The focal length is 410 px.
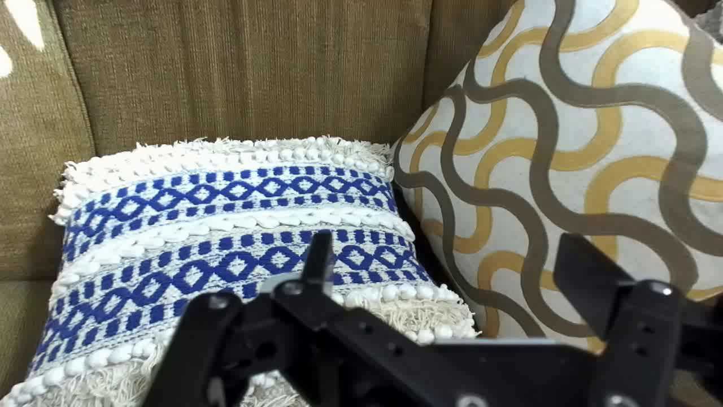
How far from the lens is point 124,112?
595 millimetres

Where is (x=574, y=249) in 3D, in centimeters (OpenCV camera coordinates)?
(7.4, 1.5, 14.7)

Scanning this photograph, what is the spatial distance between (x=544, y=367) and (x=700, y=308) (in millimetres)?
61

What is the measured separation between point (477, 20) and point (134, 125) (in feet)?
1.776

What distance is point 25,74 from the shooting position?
55.4cm

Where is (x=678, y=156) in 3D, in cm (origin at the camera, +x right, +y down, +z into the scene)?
(26.9, -4.2, 35.6)

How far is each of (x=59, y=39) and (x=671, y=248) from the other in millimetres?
744

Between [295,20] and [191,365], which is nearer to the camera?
[191,365]

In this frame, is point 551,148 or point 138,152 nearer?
point 551,148

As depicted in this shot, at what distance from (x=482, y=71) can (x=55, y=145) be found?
59.7 cm

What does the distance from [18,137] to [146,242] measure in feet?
1.010

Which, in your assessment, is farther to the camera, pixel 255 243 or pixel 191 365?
pixel 255 243

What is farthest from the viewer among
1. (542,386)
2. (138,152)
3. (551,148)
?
(138,152)

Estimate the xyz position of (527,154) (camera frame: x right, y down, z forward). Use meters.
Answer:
(0.178, -0.056, 0.454)

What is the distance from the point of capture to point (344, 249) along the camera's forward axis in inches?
18.21

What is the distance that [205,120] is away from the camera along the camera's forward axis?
2.027 ft

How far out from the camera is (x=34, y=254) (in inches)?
24.87

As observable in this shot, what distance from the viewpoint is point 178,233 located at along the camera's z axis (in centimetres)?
44.8

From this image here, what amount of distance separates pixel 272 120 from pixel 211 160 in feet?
0.411

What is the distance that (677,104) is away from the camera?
0.360 meters

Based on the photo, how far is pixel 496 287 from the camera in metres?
0.489

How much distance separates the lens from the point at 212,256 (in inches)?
16.79

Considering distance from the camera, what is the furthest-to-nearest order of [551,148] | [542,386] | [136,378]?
[551,148] > [136,378] > [542,386]
